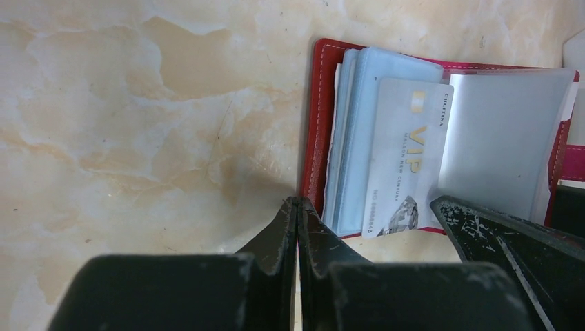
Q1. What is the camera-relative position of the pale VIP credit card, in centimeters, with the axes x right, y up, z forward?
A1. (6.1, 2.9, 15.5)

